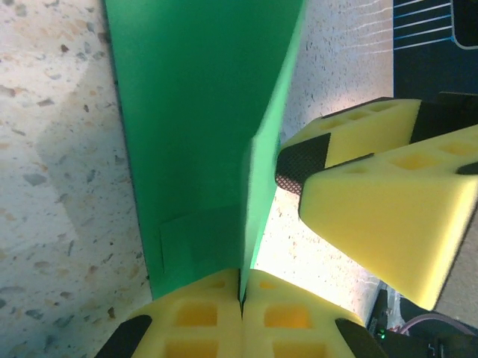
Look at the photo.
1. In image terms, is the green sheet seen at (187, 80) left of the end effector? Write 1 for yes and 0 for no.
1
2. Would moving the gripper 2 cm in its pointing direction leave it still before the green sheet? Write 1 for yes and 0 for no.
1
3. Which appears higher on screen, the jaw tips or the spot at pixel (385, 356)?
the jaw tips
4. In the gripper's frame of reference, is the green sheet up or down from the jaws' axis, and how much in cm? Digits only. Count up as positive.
5.8
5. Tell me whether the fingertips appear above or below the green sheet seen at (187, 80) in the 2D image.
below
